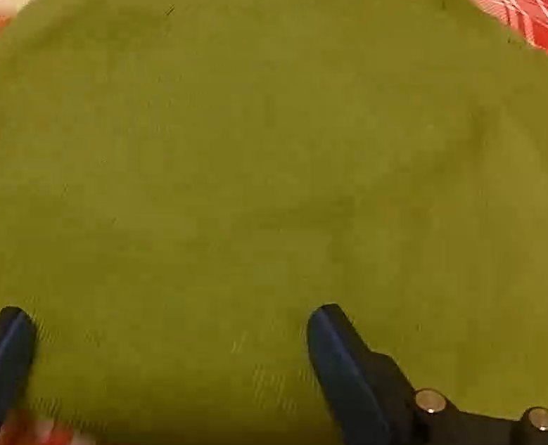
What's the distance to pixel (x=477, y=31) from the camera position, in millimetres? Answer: Somewhere near 240 mm.
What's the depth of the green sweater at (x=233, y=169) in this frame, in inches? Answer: About 5.5 in from the camera.
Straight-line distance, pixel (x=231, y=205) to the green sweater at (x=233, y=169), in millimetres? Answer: That's roughly 14 mm.
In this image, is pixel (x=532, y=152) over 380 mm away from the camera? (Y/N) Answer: N
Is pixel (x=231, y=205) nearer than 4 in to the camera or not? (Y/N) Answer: N
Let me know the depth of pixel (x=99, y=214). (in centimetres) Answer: It's about 12.3 cm away.
